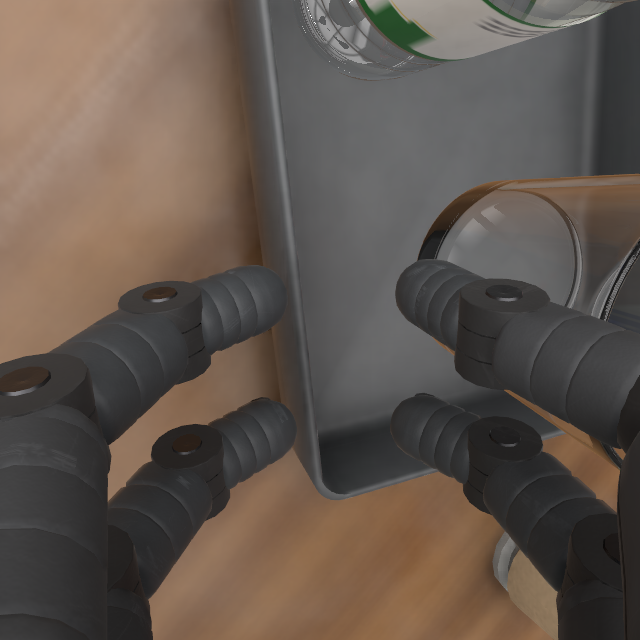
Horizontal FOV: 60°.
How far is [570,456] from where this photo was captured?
26.2 centimetres

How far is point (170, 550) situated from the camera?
0.106m

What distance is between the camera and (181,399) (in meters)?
0.193

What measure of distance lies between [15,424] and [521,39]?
11.7cm

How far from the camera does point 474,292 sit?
0.340ft

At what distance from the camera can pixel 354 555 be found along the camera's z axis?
23.5 centimetres

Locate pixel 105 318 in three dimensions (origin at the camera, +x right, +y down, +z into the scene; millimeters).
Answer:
(-39, 0, 100)

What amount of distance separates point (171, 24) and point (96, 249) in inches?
2.78

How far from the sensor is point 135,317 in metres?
0.099

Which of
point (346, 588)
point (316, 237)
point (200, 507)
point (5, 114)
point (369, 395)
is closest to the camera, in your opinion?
point (200, 507)

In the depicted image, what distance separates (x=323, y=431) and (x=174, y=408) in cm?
5.6

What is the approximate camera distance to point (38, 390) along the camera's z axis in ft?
0.254

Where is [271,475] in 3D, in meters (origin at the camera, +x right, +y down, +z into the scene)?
(-0.019, 0.060, 0.212)

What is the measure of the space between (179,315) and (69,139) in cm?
9.1

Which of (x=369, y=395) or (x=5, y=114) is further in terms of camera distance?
(x=369, y=395)

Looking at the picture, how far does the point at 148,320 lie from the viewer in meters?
0.099

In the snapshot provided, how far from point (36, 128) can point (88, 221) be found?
29mm

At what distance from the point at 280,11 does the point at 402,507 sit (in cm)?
19.4

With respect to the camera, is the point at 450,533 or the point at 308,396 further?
the point at 450,533

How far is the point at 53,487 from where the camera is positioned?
0.061 meters

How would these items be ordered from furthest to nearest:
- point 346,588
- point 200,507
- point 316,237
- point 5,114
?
1. point 346,588
2. point 316,237
3. point 5,114
4. point 200,507

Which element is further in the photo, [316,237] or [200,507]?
[316,237]

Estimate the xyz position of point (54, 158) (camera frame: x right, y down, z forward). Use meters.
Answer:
(-0.078, -0.047, 0.162)
